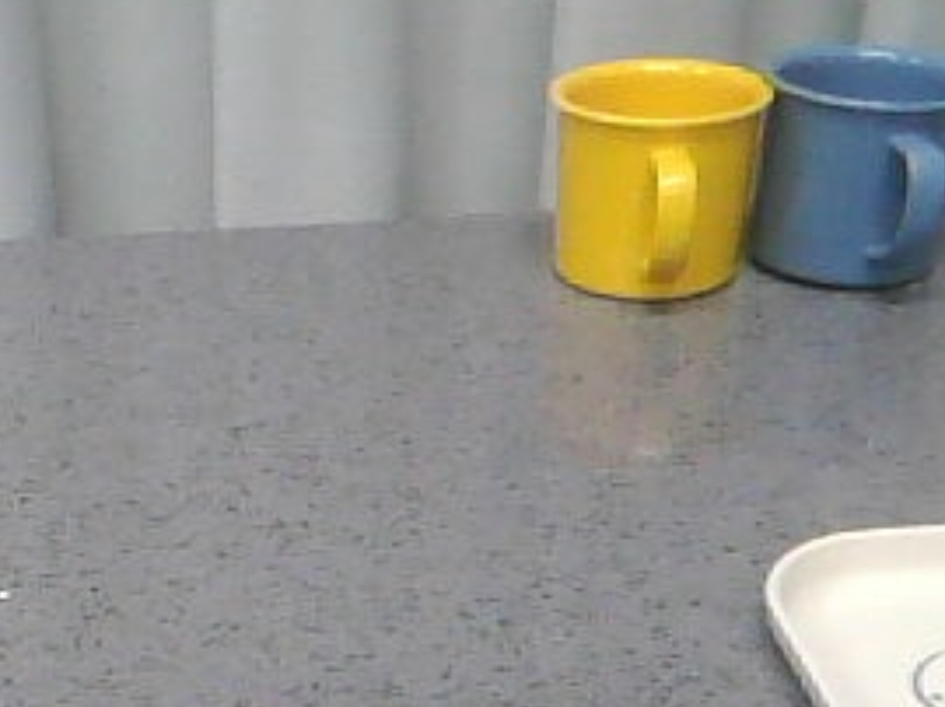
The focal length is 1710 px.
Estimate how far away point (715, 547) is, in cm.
47.4
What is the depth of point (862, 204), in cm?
60.1
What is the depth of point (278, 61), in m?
0.683
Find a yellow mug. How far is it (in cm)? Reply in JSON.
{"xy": [656, 134], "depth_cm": 58.4}
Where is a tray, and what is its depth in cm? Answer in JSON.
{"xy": [943, 645], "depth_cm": 42.4}
